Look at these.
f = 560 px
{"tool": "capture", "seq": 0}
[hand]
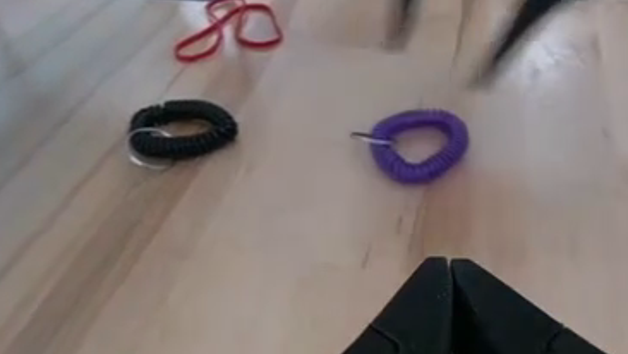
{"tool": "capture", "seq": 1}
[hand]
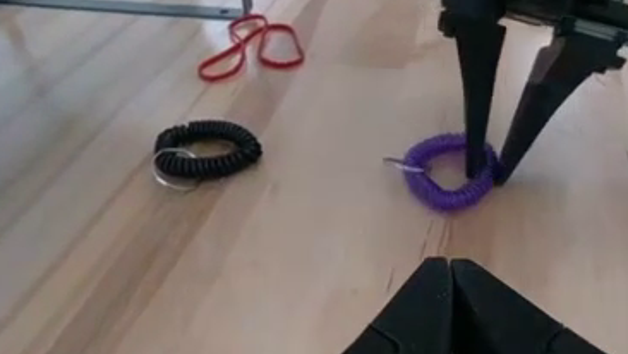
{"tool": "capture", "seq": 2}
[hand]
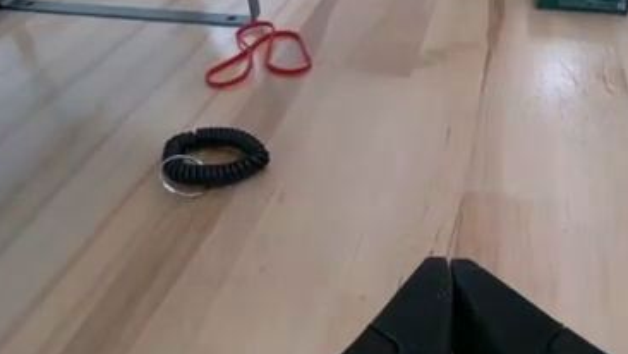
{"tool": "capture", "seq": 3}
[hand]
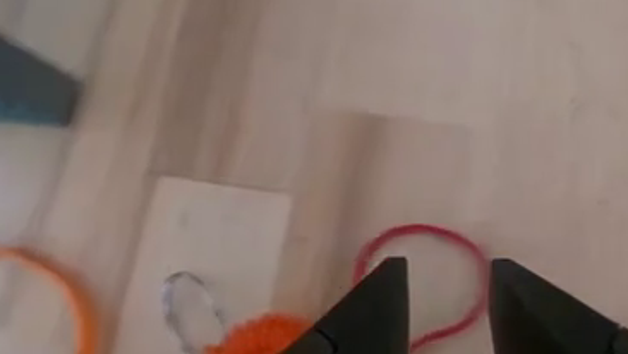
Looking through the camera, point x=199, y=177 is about 164 mm away.
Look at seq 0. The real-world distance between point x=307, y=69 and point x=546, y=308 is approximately 207 mm.
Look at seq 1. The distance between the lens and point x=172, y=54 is 397 mm.
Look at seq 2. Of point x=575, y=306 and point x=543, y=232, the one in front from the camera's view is point x=575, y=306.
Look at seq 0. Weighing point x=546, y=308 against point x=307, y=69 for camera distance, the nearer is point x=546, y=308.
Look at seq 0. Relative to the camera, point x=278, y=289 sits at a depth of 222 mm.
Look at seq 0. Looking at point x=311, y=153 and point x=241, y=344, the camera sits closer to point x=241, y=344.
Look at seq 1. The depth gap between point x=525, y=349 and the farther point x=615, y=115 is 236 mm.
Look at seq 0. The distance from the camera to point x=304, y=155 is 284 mm.
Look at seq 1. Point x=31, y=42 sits 428 mm from the camera.
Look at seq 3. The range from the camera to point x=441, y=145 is 146 mm.
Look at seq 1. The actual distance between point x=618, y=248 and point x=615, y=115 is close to 108 mm.
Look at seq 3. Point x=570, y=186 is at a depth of 135 mm.
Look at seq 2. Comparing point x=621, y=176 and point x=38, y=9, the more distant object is point x=38, y=9.
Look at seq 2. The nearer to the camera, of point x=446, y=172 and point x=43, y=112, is point x=446, y=172.
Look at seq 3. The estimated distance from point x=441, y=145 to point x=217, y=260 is 69 mm.
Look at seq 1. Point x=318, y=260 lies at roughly 242 mm from the camera.
